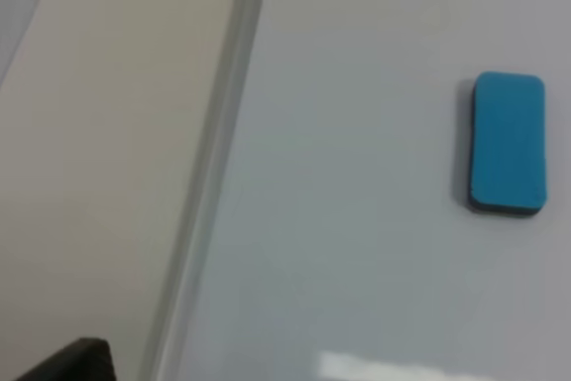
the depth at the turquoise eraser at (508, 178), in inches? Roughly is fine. about 16 inches
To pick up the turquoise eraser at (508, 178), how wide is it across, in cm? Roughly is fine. about 5 centimeters
